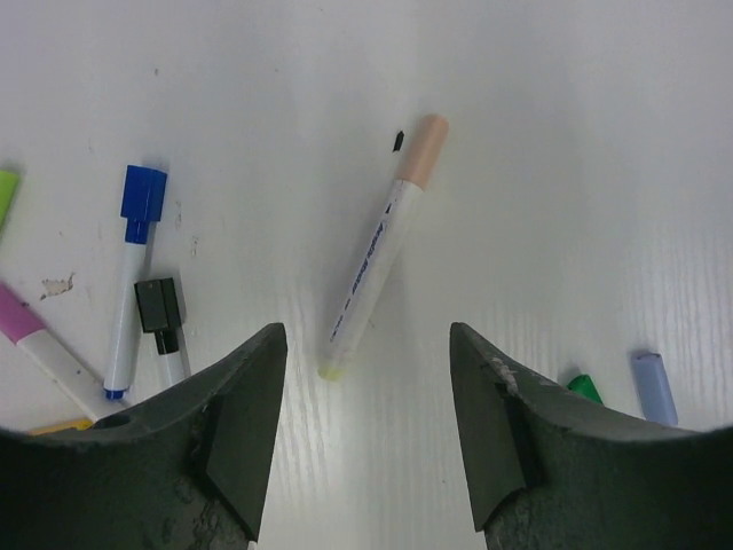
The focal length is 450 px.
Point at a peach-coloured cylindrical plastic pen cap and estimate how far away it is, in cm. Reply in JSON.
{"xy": [424, 151], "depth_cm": 19.4}
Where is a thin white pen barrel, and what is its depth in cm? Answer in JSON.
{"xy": [126, 329], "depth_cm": 19.7}
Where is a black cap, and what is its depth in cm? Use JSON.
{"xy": [156, 298], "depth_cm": 19.1}
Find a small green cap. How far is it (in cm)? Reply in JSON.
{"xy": [8, 180], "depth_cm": 19.5}
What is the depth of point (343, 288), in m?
0.200
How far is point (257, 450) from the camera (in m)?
0.108
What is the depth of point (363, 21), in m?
0.194
